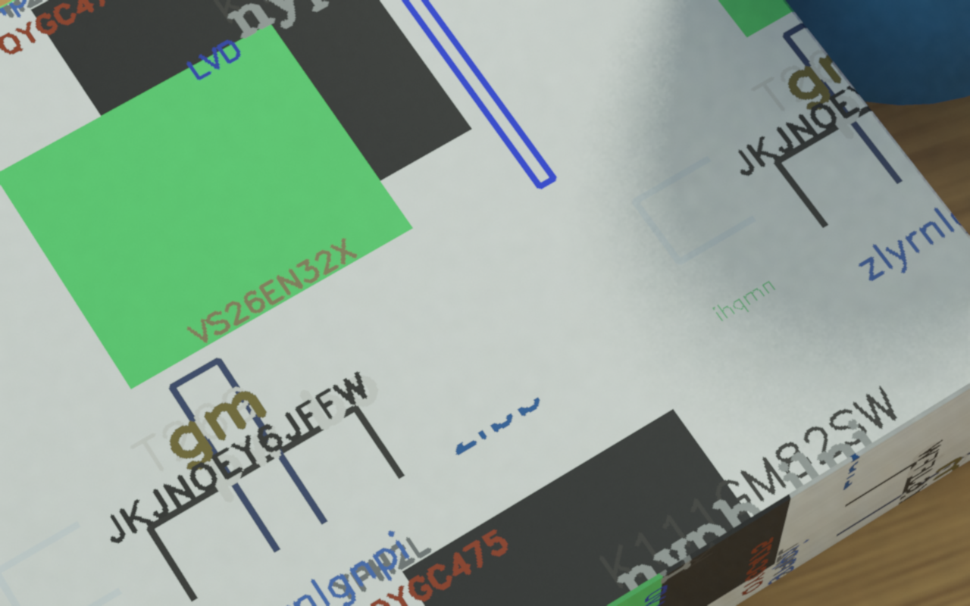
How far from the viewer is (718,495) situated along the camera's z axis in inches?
23.62

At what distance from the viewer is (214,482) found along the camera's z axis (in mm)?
602

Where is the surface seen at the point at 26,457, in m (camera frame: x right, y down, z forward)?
(-0.092, 0.031, 0.604)

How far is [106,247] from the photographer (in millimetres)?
624

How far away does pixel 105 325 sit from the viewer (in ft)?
2.022

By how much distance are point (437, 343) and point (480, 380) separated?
0.012 metres

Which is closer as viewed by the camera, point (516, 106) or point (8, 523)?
point (8, 523)

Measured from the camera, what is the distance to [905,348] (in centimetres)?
61.3

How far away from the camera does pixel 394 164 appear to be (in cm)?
63.1

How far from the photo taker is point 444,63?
0.641 m

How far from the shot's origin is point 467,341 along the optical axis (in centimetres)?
61.4

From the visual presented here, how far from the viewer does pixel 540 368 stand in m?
0.612

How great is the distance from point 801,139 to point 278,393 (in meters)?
0.123

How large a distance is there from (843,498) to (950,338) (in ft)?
0.133

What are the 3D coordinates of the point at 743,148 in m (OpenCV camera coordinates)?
(0.054, -0.033, 0.632)

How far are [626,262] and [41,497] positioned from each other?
12.9 cm

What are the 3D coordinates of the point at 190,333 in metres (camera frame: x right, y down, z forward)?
(-0.060, 0.006, 0.615)

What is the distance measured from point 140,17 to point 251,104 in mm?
32

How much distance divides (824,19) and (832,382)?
0.332 feet

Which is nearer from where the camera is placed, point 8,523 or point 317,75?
point 8,523
